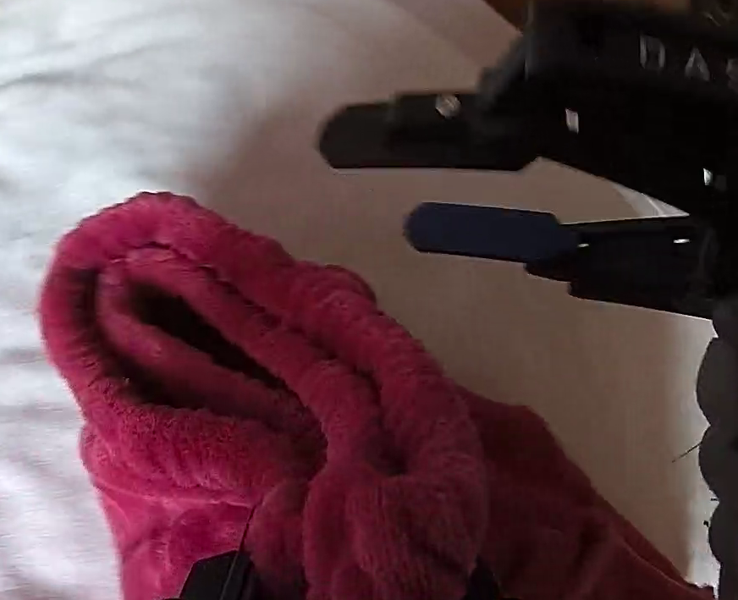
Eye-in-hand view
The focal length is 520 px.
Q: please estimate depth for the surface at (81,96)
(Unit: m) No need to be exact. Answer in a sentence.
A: The camera is separated from the surface at (81,96) by 0.31 meters.
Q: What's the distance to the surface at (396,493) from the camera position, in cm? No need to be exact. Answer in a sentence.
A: The camera is separated from the surface at (396,493) by 8 centimeters.
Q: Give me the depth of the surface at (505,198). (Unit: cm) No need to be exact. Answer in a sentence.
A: The distance from the camera to the surface at (505,198) is 47 centimeters.
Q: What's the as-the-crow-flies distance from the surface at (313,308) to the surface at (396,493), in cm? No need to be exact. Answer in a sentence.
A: Taking depth into account, the surface at (313,308) and the surface at (396,493) are 5 centimeters apart.
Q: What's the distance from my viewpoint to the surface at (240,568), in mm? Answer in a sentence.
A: The surface at (240,568) appears at a camera distance of 84 millimeters.
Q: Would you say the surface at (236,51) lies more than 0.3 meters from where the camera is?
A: yes
